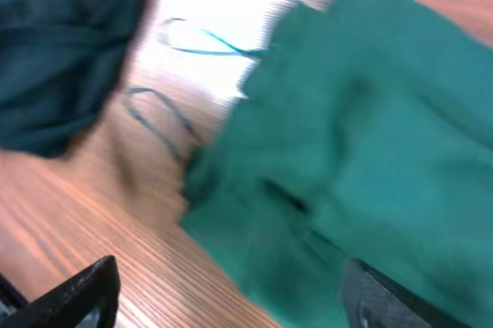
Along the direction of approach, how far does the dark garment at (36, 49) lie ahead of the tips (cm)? 22.5
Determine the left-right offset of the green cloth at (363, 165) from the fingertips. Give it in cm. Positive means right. 8.2
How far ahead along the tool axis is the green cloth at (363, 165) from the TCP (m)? 0.103
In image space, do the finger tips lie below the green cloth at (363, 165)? yes
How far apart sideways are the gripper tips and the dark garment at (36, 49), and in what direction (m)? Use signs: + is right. -0.191
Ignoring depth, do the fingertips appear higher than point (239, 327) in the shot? yes
